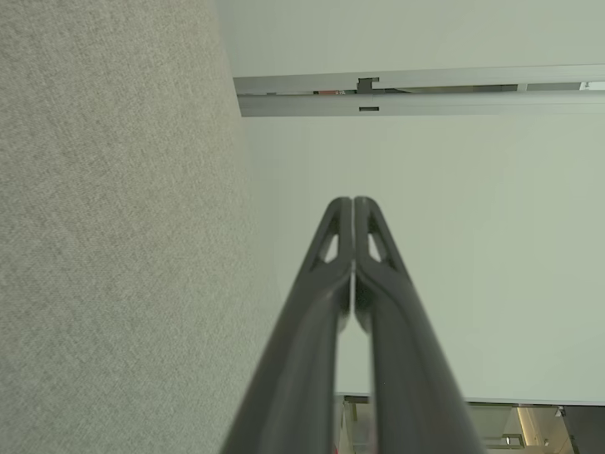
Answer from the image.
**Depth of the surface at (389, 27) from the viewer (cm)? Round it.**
The camera is 58 cm from the surface at (389, 27).

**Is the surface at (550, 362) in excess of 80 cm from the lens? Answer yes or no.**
Yes

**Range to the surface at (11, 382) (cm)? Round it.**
Its depth is about 17 cm.

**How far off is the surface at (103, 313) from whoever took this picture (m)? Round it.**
It's 0.21 m away.

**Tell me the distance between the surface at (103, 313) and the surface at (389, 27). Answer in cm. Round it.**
56 cm

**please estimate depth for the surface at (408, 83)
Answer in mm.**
637 mm.

